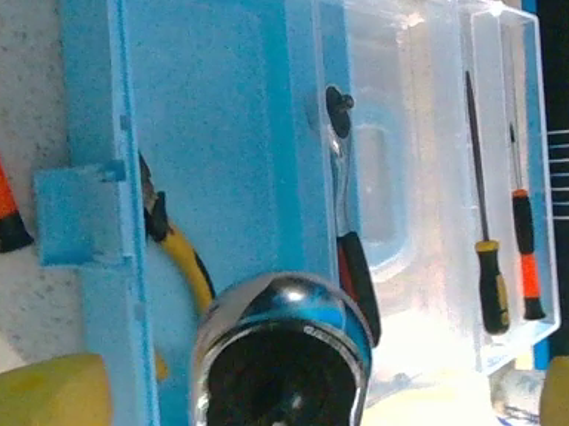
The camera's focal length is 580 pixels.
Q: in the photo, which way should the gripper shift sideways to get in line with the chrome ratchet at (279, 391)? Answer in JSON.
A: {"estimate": "left"}
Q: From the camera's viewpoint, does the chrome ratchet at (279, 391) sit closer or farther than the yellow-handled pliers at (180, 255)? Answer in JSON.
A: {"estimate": "closer"}
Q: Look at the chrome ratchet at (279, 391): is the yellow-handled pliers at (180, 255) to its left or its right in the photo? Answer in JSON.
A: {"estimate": "left"}
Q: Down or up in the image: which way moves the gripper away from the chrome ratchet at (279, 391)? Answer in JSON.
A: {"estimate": "up"}
